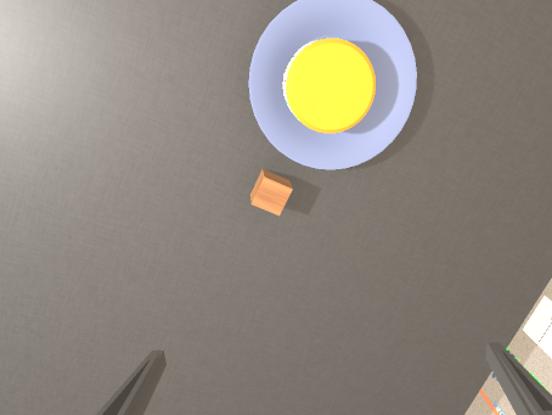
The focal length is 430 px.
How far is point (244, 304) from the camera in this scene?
509 mm

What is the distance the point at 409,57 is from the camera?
410 millimetres

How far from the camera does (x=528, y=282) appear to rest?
538 mm

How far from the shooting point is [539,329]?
2.181 feet

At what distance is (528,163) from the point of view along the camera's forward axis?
481 millimetres

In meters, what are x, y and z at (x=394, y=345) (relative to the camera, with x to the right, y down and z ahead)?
(0.155, 0.179, 0.550)

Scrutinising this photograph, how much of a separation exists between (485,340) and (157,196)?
46.0 cm

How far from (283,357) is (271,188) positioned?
23.4 cm

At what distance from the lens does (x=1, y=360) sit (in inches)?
19.81

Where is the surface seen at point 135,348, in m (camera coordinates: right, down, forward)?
(-0.161, 0.164, 0.514)

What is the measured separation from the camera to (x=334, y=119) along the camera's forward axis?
0.403m

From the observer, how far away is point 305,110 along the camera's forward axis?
15.67 inches

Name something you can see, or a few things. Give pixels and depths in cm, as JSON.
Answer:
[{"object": "block", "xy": [271, 192], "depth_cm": 43.2}, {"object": "plate", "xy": [353, 27], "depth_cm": 40.7}, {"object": "can", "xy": [330, 85], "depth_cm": 39.2}]

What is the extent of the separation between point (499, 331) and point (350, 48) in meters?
0.427
